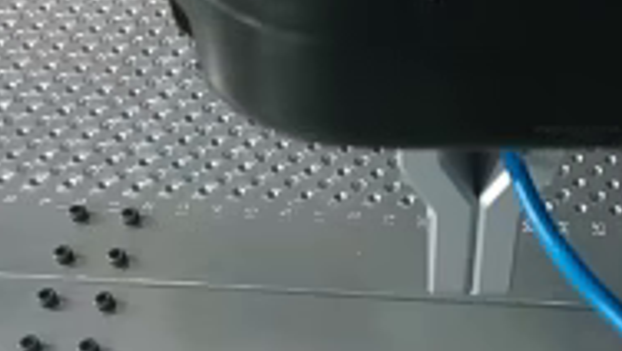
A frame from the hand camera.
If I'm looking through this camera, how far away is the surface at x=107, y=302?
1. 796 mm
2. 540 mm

2

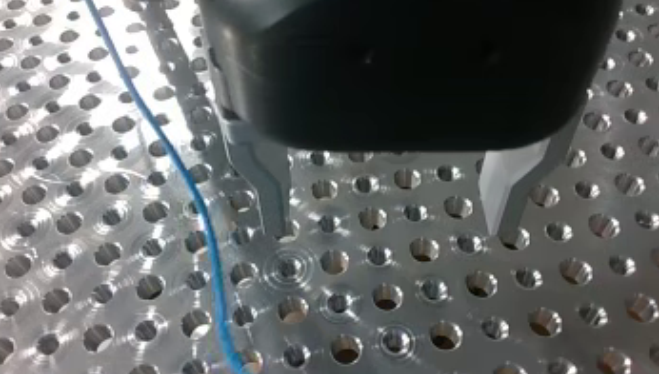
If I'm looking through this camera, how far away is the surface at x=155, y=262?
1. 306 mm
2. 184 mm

2

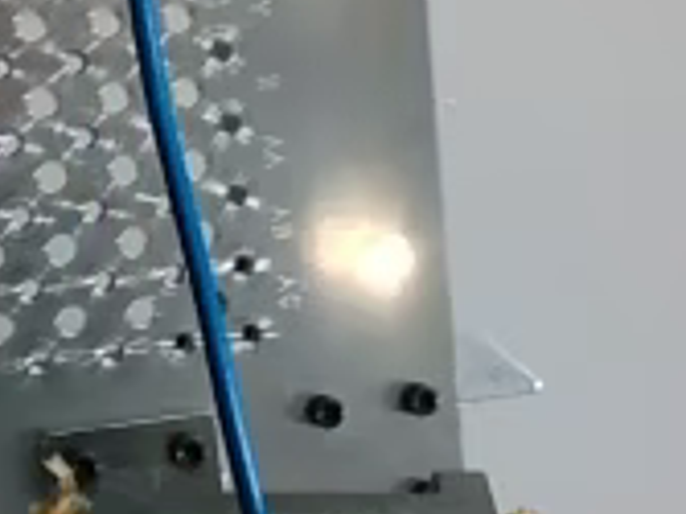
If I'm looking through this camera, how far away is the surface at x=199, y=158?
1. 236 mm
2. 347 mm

2

